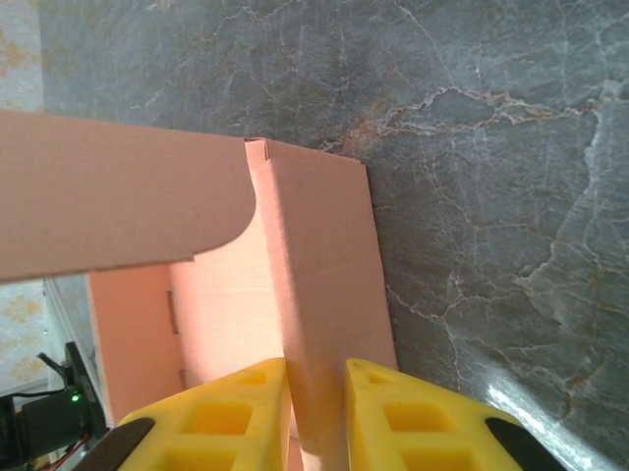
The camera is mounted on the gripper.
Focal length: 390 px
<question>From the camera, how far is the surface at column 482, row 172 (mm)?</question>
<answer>Roughly 93 millimeters from the viewpoint.</answer>
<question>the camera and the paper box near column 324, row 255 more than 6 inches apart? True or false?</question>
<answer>false</answer>
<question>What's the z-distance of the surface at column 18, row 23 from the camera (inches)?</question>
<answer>19.7 inches from the camera.</answer>
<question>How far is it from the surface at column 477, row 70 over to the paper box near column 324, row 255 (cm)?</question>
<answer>That's roughly 5.8 centimeters.</answer>
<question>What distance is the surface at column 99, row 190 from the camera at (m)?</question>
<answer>It's about 0.066 meters away.</answer>
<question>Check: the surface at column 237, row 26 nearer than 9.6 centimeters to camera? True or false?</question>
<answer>false</answer>
